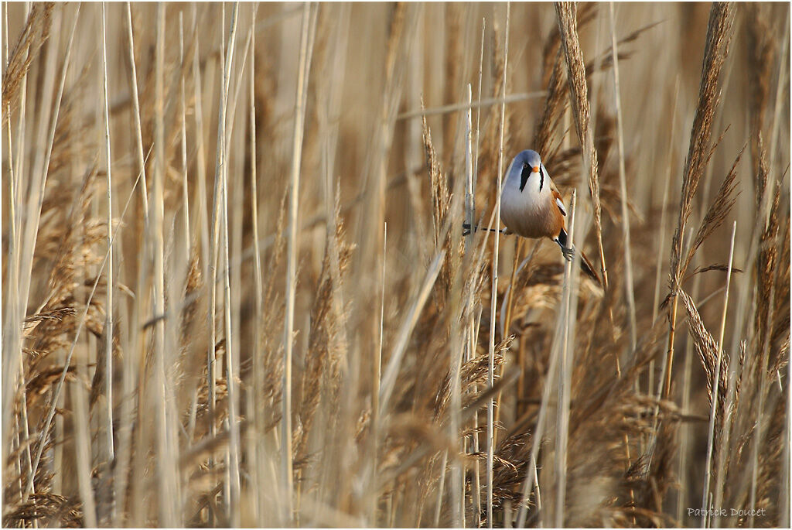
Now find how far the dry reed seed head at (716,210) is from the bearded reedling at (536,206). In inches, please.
Looks like 5.8 inches.
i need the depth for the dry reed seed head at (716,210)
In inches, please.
The depth is 25.9 inches.
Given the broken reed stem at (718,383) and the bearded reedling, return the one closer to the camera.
The broken reed stem is nearer.
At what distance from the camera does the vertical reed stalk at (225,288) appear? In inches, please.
Looks like 25.5 inches.
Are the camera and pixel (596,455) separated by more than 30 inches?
No
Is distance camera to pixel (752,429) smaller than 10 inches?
No
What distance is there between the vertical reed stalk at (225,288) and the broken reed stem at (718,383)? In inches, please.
14.0 inches
